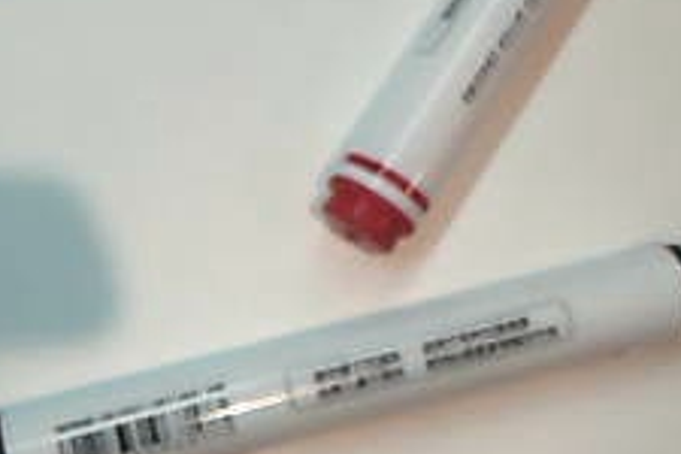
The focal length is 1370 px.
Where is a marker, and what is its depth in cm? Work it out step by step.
Location: (95, 440)
Endpoints: (236, 349), (261, 442)
Size in pixels = √((261 - 236)² + (442 - 349)²) = 96 px
Actual size ≈ 1.4 cm
Depth = focal length × actual size / size in pixels = 1370 × 1.4 / 96 = 20.0 cm
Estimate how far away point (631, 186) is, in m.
0.228
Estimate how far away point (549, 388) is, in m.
0.221
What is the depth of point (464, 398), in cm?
21.7
